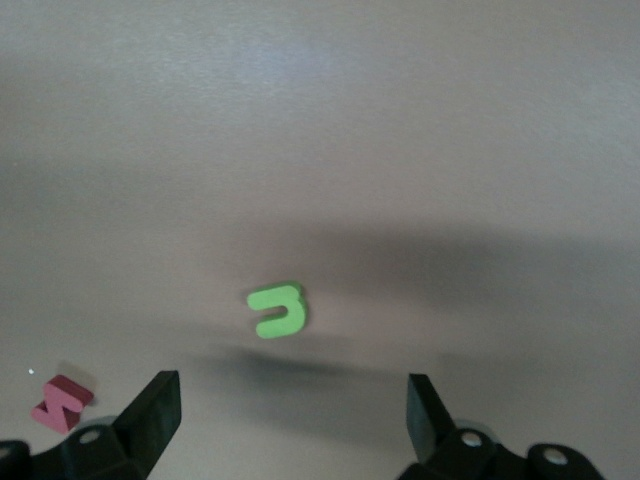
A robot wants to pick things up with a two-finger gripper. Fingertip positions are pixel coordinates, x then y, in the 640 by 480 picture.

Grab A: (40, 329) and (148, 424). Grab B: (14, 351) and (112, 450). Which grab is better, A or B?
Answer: B

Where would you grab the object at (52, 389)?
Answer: [[27, 379], [101, 424]]

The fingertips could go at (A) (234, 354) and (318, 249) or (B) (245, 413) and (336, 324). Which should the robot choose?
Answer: A

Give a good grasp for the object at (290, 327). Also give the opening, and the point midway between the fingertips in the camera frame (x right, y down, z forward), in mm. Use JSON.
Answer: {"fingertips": [[232, 315], [329, 298]], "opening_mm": 47, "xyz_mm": [-20, 31, 182]}

